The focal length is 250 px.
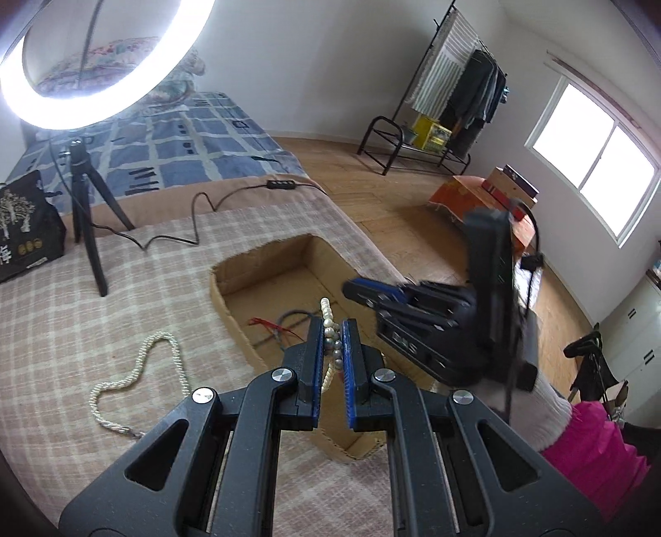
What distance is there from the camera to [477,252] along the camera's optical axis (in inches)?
4.88

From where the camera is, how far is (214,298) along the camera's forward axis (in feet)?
0.885

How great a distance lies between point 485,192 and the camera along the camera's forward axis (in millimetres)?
1543

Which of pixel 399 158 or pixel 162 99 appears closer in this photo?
pixel 162 99

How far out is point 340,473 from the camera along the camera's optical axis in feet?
0.681

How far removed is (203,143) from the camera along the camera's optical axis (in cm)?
62.8

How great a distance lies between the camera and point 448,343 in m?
0.144

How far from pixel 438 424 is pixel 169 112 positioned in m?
1.140

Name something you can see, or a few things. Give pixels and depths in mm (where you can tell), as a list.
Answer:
- twisted pearl necklace [136,372]
- ring light [62,79]
- bead strand [331,326]
- red cord [269,324]
- cardboard box [265,264]: 337 mm
- black bag [25,227]

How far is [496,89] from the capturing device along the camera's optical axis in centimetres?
157.3

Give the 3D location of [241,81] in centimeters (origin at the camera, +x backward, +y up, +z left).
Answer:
(-118.6, 107.7, 53.9)

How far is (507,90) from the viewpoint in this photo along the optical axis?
1765 millimetres

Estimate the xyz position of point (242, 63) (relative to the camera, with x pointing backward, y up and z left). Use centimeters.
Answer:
(-109.3, 115.0, 51.7)

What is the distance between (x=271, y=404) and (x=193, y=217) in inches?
16.12

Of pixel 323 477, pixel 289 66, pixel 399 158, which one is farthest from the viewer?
pixel 399 158

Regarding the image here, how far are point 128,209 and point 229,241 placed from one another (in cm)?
21.3

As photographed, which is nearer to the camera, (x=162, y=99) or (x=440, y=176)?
(x=162, y=99)

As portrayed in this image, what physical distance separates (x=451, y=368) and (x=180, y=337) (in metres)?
0.281
